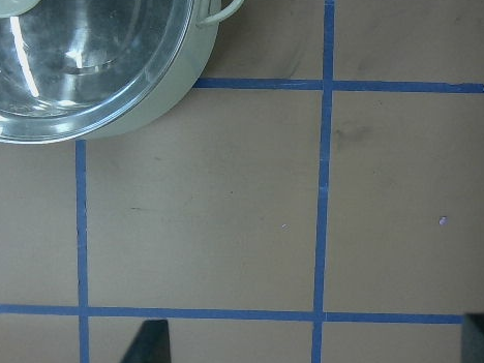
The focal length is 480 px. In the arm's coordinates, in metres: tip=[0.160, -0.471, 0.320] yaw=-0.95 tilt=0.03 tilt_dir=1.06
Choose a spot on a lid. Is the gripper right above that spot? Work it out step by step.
Lid: at (98, 6)
Where the gripper would land: (293, 187)
Error right in the picture ~ -0.152 m
Error up in the picture ~ 0.158 m
Picture right, in the arm's axes = (cos(yaw), sin(yaw)) = (cos(-0.95), sin(-0.95)) = (0.582, -0.813)
Picture up, in the arm's axes = (-sin(yaw), cos(yaw)) = (0.813, 0.582)
Move = error right * picture right + error up * picture up = -0.152 * (0.582, -0.813) + 0.158 * (0.813, 0.582) = (0.040, 0.216) m
Target = tip + move = (0.160, -0.471) + (0.040, 0.216) = (0.200, -0.255) m
Length of the move = sqrt(0.040**2 + 0.216**2) = 0.220 m
Lined up (within 0.02 m)? 0.220 >= 0.02, so no
